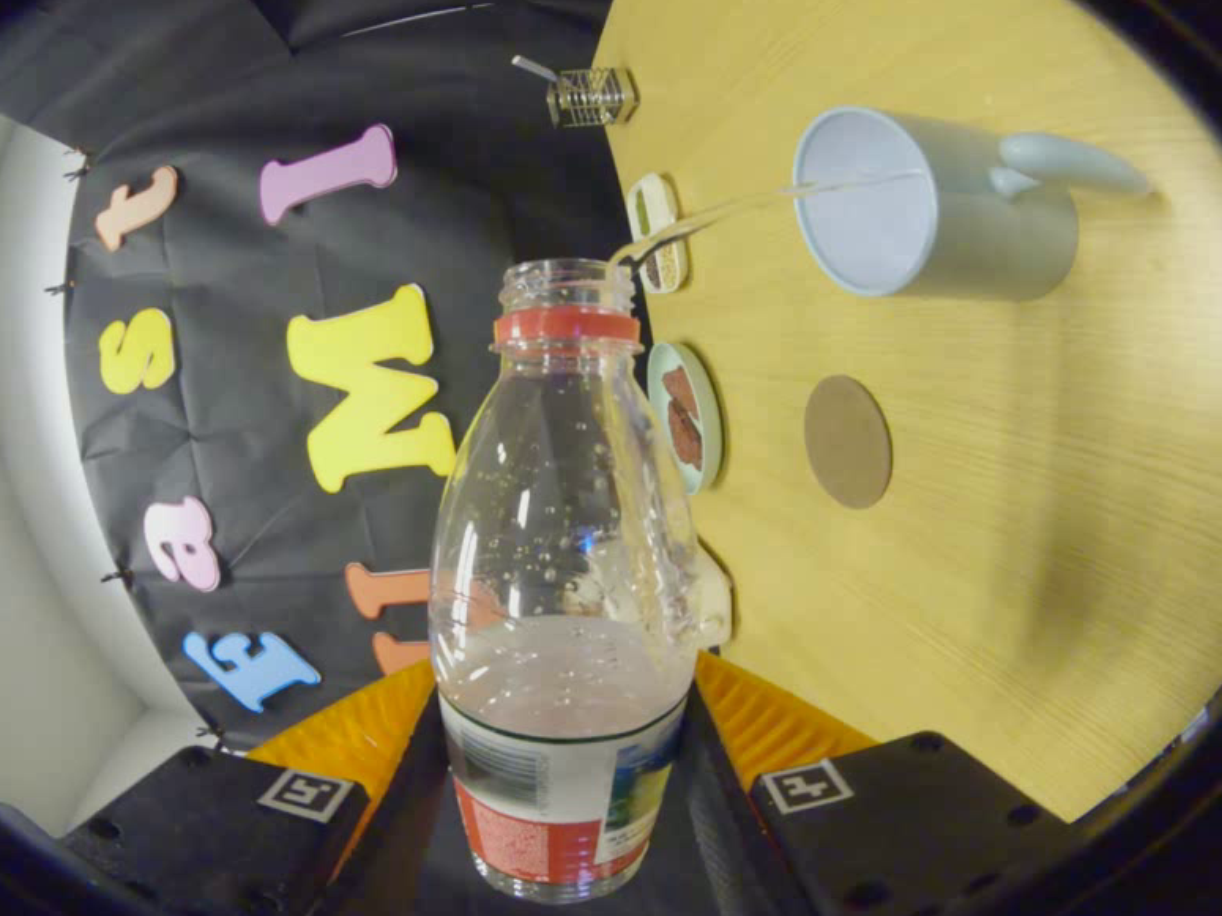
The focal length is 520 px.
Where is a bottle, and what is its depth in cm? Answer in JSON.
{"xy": [565, 626], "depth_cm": 9.2}
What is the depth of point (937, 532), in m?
0.231
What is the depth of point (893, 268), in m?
0.133
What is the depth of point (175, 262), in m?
0.824
